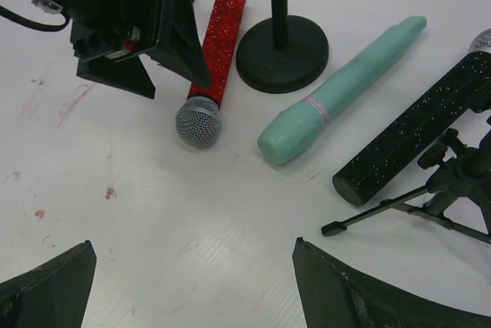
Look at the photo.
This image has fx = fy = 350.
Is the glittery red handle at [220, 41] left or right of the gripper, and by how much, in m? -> Roughly 0.023 meters right.
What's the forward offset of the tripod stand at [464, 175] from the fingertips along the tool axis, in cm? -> 8.4 centimeters in the pointing direction.
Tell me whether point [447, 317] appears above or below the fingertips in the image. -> Point [447, 317] appears below the fingertips in the image.
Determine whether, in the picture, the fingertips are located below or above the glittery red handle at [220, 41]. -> In the picture, the fingertips are below the glittery red handle at [220, 41].
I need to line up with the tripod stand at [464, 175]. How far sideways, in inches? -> It comes to 7.1 inches right.
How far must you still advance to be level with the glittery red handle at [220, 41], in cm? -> It's 33.4 centimeters.
